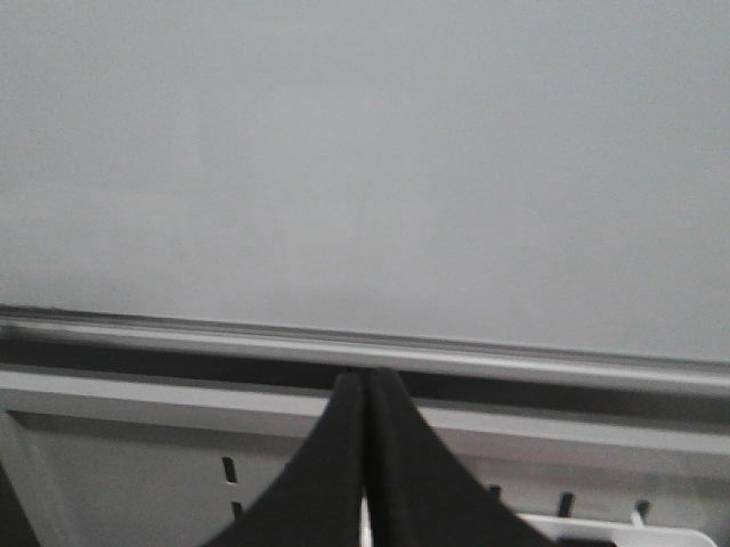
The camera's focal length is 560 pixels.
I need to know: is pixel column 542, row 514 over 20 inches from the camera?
no
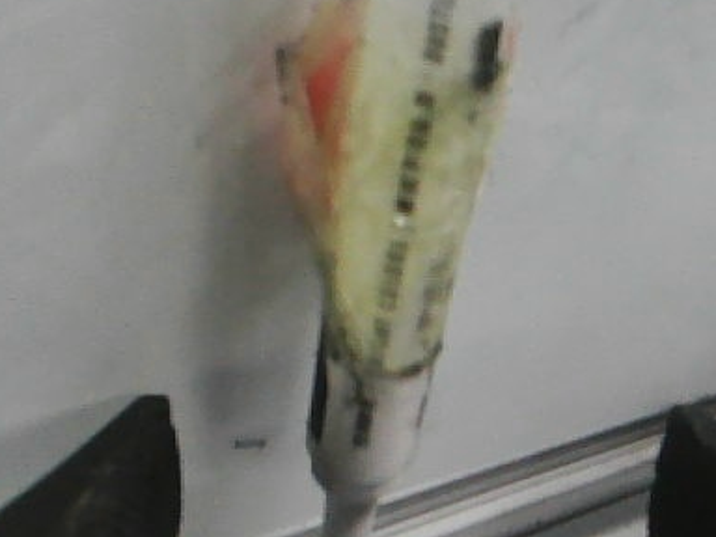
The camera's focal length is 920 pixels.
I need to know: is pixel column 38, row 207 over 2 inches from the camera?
yes
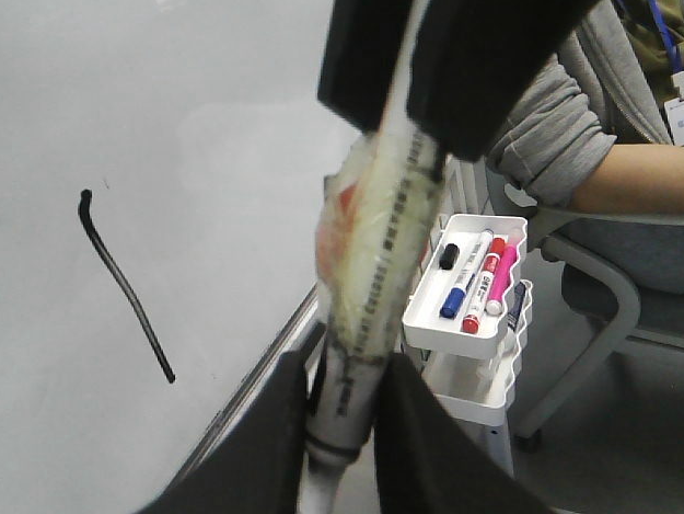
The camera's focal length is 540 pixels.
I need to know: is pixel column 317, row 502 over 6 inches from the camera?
no
